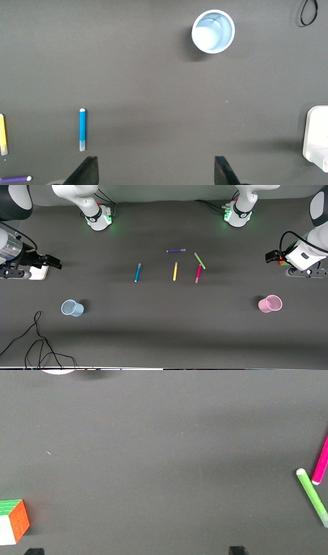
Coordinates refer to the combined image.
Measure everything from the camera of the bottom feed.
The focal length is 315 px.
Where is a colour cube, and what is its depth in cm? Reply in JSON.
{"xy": [2, 521], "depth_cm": 54.9}
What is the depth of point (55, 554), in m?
0.633
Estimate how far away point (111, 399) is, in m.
0.525
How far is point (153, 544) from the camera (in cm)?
61.6
